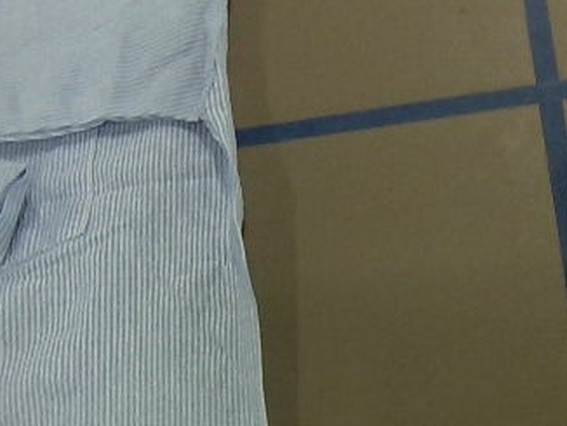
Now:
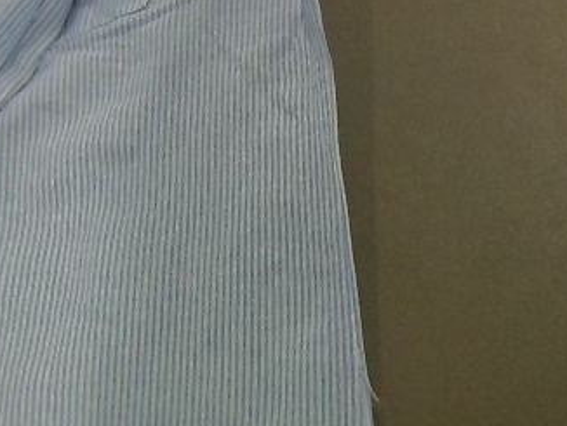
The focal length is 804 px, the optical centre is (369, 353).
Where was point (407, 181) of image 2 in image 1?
[328, 420]
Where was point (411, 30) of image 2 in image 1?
[332, 259]
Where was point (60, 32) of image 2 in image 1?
[4, 257]
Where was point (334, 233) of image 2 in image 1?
out of view
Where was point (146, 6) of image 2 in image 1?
[86, 229]
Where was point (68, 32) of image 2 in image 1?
[13, 256]
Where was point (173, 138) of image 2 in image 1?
[113, 372]
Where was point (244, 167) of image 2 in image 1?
[179, 403]
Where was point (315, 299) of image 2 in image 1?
out of view
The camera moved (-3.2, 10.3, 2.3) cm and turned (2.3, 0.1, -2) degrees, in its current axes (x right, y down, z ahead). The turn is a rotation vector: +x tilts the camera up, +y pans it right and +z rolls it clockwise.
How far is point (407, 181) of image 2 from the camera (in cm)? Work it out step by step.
Match in image 1: (328, 420)
Lens distortion: small
Without the rotation = (328, 420) rotated by (-2.3, -0.1, 2) degrees = (324, 451)
Disparity in y = 451 - 181 = 270 px
Pixels from centre = 451 - 353 = 98 px
Depth = (focal length * move down - pixels from centre * move ahead) / disparity = (804 * 10.3 - 98 * 2.3) / 270 = (8281.2 - 225.4) / 270 = 8055.8 / 270 = 29.8 cm
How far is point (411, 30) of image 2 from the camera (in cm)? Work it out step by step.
Match in image 1: (332, 259)
Lens distortion: small
Without the rotation = (332, 259) rotated by (-2.3, -0.1, 2) degrees = (333, 290)
Disparity in y = 290 - 30 = 260 px
Pixels from centre = 290 - 353 = -63 px
Depth = (focal length * move down - pixels from centre * move ahead) / disparity = (804 * 10.3 - (-63) * 2.3) / 260 = (8281.2 - (-144.9)) / 260 = 8426.1 / 260 = 32.4 cm
